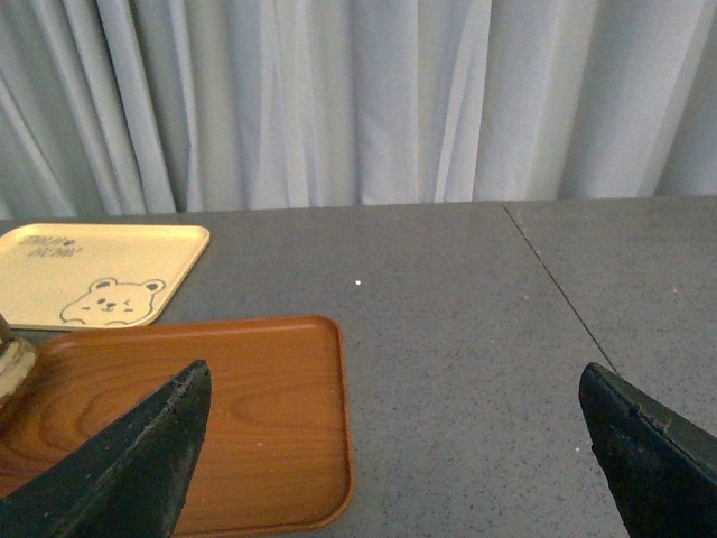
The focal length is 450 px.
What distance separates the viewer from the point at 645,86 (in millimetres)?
626

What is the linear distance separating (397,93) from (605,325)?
0.392m

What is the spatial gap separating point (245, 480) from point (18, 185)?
650 mm

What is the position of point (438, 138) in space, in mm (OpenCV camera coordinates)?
(117, -201, 658)

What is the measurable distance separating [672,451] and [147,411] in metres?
0.090

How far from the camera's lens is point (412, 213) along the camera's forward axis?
0.703m

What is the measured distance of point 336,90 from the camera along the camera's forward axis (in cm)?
64.0

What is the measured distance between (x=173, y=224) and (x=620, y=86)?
69.2 centimetres

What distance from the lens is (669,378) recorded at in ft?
1.346

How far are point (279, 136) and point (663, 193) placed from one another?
646mm

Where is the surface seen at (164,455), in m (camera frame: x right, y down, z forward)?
(-0.035, 0.032, 0.079)

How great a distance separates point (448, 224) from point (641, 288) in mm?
263

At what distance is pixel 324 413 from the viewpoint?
0.381m

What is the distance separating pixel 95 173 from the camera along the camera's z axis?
2.202 ft

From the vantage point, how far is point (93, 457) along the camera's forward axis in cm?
6.8

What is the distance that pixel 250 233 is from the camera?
0.654 metres

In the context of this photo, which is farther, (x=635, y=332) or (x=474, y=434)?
(x=635, y=332)

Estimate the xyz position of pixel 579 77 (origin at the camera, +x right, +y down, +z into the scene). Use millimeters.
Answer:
(326, -291, 654)

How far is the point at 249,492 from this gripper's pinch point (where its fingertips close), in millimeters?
275

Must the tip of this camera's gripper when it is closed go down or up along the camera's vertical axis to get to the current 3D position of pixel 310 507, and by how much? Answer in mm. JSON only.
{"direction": "down", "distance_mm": 142}

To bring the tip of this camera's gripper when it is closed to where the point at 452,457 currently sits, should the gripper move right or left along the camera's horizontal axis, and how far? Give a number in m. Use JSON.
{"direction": "right", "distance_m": 0.065}

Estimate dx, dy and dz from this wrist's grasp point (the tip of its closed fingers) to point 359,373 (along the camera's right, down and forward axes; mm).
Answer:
(-8, 71, 320)

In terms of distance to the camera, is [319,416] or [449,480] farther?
[319,416]

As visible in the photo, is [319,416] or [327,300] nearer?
[319,416]

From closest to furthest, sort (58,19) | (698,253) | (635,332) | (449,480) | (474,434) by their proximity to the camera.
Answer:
(449,480) < (474,434) < (635,332) < (58,19) < (698,253)

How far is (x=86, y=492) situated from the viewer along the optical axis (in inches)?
2.44

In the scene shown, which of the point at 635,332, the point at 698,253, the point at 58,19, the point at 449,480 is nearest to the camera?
the point at 449,480
